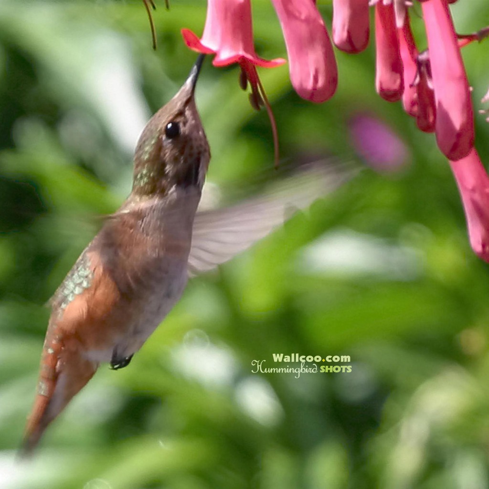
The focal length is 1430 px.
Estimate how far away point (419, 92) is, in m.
0.225
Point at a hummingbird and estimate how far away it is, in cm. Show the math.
Position in the image: (150, 253)
Edges: (22, 449), (202, 54)
Apparent size = √((202 - 22)² + (449 - 54)²) = 434 px
Physical size ≈ 8.2 cm
Distance from the camera = focal length · physical size / apparent size = 1430 · 8.2 / 434 = 27.0 cm
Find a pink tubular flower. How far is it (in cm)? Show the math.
Position in the image: (408, 68)
Edges: (406, 16), (412, 115)
Apparent size = √((412 - 406)² + (115 - 16)²) = 99 px
Physical size ≈ 1.6 cm
Distance from the camera = focal length · physical size / apparent size = 1430 · 1.6 / 99 = 23.1 cm
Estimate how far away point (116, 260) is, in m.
0.277
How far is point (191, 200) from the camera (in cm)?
25.6
